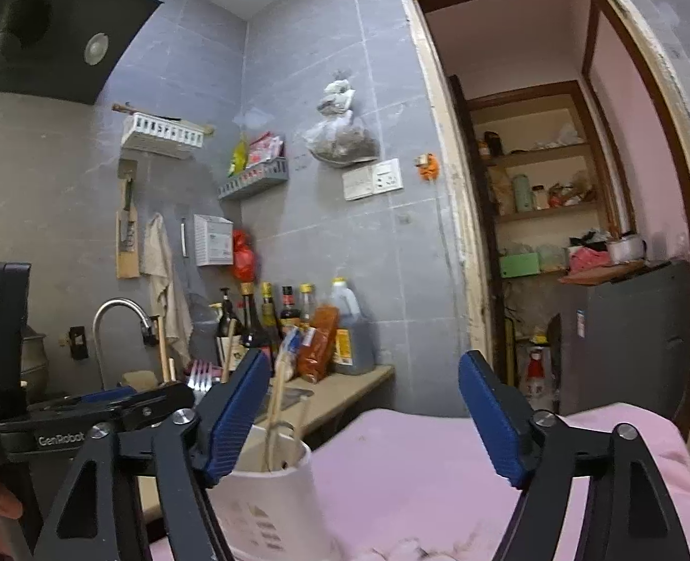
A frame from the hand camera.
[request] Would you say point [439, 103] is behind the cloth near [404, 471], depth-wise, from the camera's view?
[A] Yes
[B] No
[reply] [A] Yes
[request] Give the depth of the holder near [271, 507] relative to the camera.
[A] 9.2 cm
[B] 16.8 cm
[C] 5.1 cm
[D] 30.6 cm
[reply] [B] 16.8 cm
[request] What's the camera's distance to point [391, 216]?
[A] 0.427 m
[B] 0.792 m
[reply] [B] 0.792 m
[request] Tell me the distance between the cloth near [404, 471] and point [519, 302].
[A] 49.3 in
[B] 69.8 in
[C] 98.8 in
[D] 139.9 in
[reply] [B] 69.8 in
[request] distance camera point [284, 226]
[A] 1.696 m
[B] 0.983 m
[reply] [B] 0.983 m
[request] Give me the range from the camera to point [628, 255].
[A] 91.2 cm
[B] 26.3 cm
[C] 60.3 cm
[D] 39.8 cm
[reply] [A] 91.2 cm
